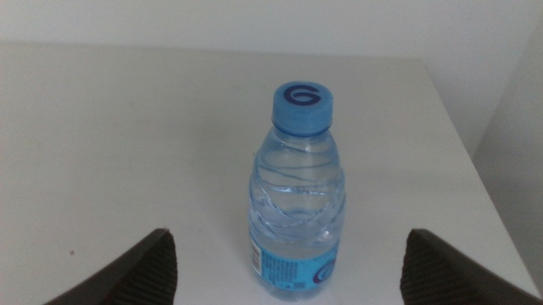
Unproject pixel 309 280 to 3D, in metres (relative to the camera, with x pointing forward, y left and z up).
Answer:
(0.260, -0.025, -0.087)

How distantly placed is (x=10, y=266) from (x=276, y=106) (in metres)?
0.259

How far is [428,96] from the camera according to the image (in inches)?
19.40

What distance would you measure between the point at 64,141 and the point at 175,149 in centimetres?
11.9

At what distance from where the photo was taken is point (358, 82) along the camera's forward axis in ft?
1.679

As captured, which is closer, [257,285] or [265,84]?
[257,285]

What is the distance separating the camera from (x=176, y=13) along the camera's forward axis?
1.722ft

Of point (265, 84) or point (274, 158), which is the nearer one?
point (274, 158)

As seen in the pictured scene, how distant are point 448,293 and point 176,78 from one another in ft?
1.526

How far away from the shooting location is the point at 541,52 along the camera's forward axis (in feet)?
1.700

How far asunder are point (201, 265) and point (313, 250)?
108mm

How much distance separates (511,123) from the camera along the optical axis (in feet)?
1.901

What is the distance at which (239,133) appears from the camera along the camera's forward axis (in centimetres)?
42.7

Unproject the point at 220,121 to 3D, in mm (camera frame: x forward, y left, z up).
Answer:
(443, 59, 35)

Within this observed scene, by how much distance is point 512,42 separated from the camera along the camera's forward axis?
21.40 inches

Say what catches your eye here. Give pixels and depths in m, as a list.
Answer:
- bottle (296, 203): 0.218 m

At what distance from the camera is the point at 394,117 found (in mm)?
457

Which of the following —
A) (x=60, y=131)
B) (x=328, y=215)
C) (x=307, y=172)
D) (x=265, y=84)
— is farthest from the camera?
(x=265, y=84)
